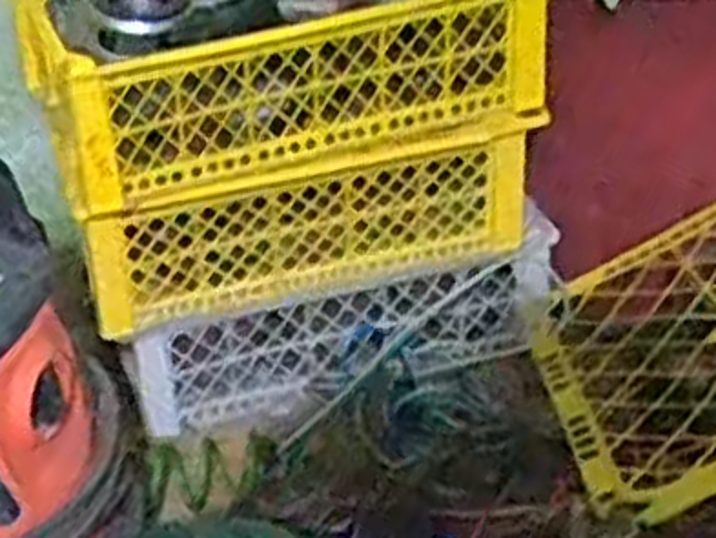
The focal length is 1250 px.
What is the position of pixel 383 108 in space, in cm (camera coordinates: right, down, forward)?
(2.2, -14.2, 111.5)

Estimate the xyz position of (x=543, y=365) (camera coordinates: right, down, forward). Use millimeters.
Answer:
(165, 86, 1138)

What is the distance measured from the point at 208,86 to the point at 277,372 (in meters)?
0.33

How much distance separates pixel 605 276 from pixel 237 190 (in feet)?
1.21

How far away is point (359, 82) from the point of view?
3.570 ft

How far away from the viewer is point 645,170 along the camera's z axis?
130.7 centimetres

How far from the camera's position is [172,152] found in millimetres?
1042

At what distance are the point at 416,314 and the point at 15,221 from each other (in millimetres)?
509

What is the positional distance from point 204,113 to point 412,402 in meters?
0.31

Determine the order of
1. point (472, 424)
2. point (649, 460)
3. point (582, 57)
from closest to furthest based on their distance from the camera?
point (649, 460), point (472, 424), point (582, 57)

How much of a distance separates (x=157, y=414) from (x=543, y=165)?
461mm

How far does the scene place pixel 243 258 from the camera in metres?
1.15

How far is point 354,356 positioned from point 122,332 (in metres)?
0.24

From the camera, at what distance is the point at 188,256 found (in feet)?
3.68

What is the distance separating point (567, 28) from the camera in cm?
115.7

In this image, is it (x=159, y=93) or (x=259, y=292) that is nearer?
(x=159, y=93)

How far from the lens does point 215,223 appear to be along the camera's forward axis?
1116 millimetres

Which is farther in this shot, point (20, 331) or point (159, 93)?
point (159, 93)

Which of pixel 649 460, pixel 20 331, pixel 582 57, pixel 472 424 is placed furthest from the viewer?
pixel 582 57

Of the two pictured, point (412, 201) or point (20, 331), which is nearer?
point (20, 331)

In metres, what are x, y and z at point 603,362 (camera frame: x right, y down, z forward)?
(0.214, 0.081, 1.118)

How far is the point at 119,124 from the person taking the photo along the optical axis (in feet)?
3.28

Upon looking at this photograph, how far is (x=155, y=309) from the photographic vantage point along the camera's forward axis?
1.13 meters
